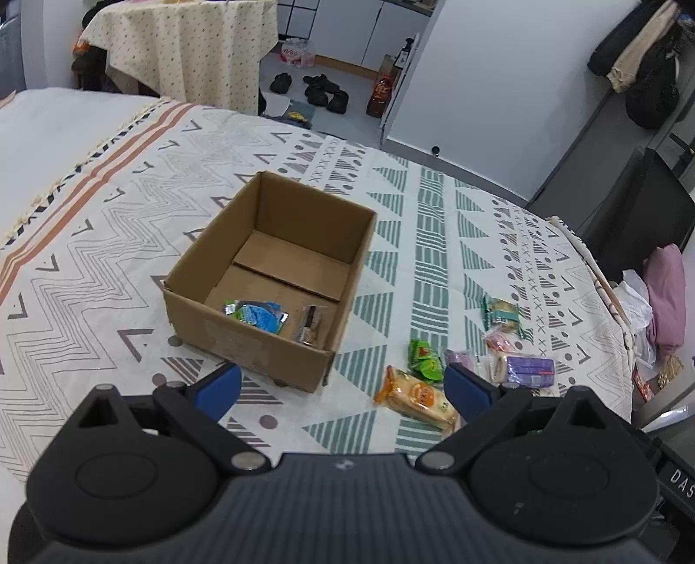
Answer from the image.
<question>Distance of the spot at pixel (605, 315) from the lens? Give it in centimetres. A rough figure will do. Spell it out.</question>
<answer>Fifty centimetres.</answer>
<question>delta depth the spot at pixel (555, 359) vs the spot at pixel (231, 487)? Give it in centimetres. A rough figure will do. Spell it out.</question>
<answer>Thirty-nine centimetres.</answer>
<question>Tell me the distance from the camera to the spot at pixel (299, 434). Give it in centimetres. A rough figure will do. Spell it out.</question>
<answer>Twenty-nine centimetres.</answer>
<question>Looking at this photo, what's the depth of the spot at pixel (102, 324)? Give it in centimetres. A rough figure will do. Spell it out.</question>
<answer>Twenty-nine centimetres.</answer>
